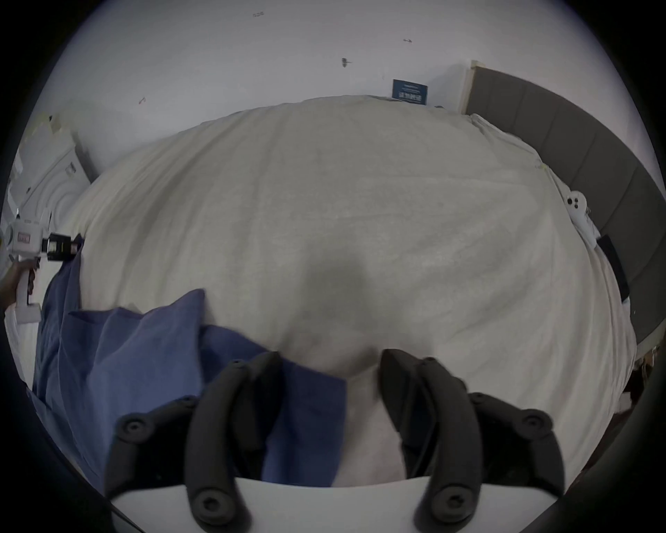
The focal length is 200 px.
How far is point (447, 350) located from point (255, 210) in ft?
0.636

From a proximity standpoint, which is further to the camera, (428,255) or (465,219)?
(465,219)

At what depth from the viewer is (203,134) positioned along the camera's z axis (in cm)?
38.5

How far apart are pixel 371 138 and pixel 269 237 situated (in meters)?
0.251

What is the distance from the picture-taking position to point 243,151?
25.9 cm

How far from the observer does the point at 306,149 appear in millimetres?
251

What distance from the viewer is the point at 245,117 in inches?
17.46

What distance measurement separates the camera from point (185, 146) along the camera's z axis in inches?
13.27

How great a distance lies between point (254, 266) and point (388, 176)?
0.572 ft

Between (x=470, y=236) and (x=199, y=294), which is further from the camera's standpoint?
(x=470, y=236)

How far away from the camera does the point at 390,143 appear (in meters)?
0.267

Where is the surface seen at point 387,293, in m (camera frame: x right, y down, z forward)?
(0.037, 0.017, 0.129)

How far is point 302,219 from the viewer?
166mm

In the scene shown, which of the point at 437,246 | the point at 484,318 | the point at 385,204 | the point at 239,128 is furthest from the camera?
the point at 239,128

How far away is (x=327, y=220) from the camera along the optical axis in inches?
6.51

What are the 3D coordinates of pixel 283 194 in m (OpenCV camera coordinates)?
(-0.050, -0.073, 0.186)

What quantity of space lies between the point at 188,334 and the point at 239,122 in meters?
0.556

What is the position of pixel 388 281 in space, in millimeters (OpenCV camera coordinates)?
(38, 10, 133)

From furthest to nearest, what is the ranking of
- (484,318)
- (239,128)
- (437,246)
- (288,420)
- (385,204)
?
(239,128), (385,204), (437,246), (484,318), (288,420)

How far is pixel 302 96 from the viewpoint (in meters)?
0.633

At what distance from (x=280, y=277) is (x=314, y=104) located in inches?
25.74

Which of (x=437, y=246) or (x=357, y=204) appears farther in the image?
(x=357, y=204)

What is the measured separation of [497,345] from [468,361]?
0.104 feet
